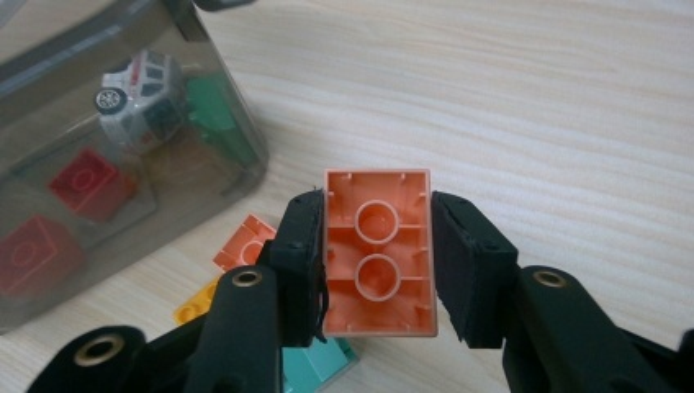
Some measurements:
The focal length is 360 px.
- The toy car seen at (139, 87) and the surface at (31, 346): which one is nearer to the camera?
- the toy car seen at (139, 87)
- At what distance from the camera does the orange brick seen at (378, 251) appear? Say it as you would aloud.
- ten centimetres
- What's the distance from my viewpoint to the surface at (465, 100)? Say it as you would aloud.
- twenty-two centimetres
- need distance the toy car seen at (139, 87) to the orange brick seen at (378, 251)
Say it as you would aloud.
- nine centimetres
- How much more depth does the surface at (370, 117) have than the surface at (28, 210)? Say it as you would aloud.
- nine centimetres
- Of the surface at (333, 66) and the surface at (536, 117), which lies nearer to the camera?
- the surface at (536, 117)
